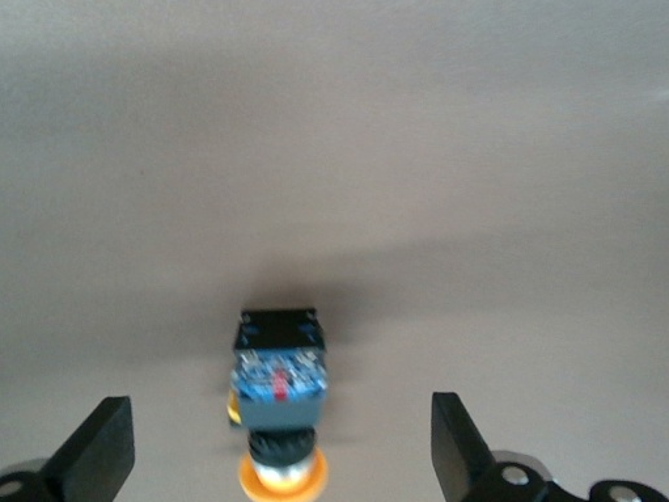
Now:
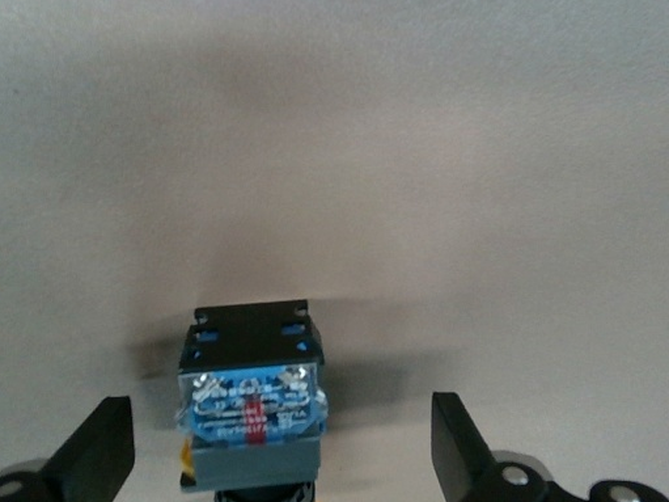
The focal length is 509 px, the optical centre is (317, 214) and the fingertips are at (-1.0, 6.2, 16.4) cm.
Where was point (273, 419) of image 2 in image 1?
[292, 385]
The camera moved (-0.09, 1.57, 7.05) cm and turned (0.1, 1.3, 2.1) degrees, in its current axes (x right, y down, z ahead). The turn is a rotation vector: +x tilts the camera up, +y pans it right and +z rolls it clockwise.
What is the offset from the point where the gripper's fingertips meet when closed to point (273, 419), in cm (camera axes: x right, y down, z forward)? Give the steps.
Same point in image 1: (292, 385)
Lens distortion: small
Without the rotation = (292, 385) rotated by (-0.1, -1.3, -2.1) degrees = (287, 387)
Disparity in y = 387 - 419 = -32 px
Pixels from centre = 387 - 214 = 173 px
Depth = (focal length * move down - pixels from centre * move ahead) / disparity = (509 * 1.57 - 173 * 7.05) / (-32) = (799.13 - 1219.65) / (-32) = -420.52 / (-32) = 13.1 cm
Right of the camera = (x - centre x) * depth / focal length = (273 - 317) * 13.1 / 509 = -1.1 cm
Down from the camera = (y - centre y) * depth / focal length = (419 - 214) * 13.1 / 509 = 5.3 cm
Offset = (right, down, depth) - fingertips = (-1.1, 5.3, 13.1) - (-1.0, 6.2, 16.4) = (-0.1, -0.9, -3.3) cm
If I closed now, would that point be between the fingertips? maybe
